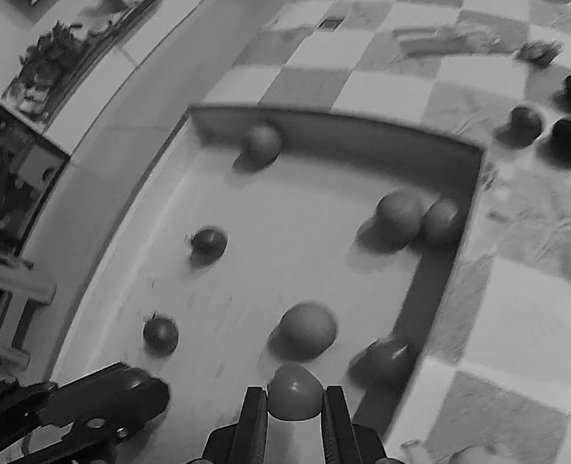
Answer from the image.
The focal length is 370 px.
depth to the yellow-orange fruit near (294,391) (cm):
11
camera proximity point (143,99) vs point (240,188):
point (240,188)
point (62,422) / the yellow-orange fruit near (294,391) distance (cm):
12
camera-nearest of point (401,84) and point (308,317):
point (308,317)
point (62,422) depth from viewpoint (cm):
13
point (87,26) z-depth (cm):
149
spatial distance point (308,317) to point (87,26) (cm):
204
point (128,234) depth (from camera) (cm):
24
